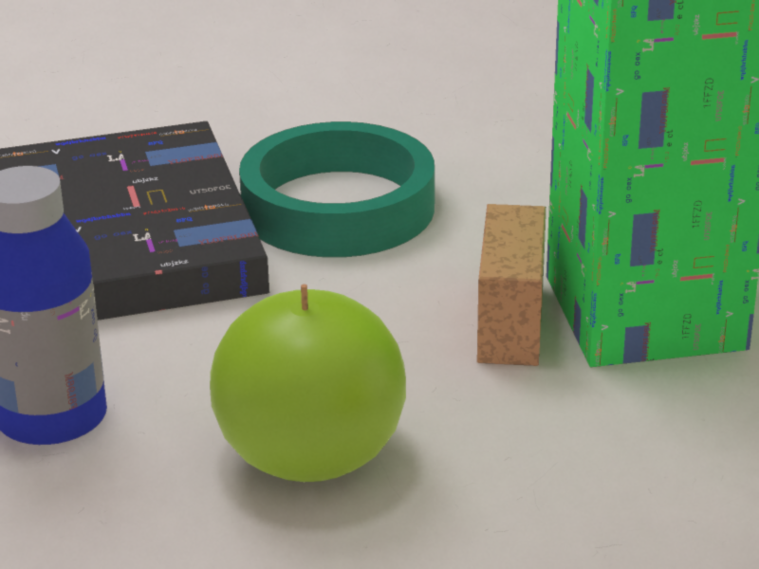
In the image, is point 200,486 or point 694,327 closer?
point 200,486

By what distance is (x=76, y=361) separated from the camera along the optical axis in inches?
27.78

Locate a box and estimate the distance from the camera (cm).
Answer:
(510, 284), 74.1 cm

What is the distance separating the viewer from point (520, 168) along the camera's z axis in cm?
91.5

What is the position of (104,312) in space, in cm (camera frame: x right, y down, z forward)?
(-12.3, 1.3, 79.5)

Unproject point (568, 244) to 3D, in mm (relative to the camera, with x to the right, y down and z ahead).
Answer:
(83, -18, 774)

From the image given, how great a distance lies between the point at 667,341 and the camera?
75.9 cm

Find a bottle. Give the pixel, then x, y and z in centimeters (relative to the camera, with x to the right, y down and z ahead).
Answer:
(46, 316), at (-12.9, 1.2, 68.8)

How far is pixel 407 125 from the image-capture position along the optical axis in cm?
95.8

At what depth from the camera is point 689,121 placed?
0.704 metres

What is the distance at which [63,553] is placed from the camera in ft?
2.171

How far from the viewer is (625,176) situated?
0.713 metres

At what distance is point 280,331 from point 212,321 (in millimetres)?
137

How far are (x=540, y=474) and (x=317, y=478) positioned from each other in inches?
3.53

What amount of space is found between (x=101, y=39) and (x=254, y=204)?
260 mm

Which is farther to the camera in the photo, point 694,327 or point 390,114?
point 390,114

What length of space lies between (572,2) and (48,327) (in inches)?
9.80

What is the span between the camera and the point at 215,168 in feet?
2.872

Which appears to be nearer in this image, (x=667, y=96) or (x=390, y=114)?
(x=667, y=96)
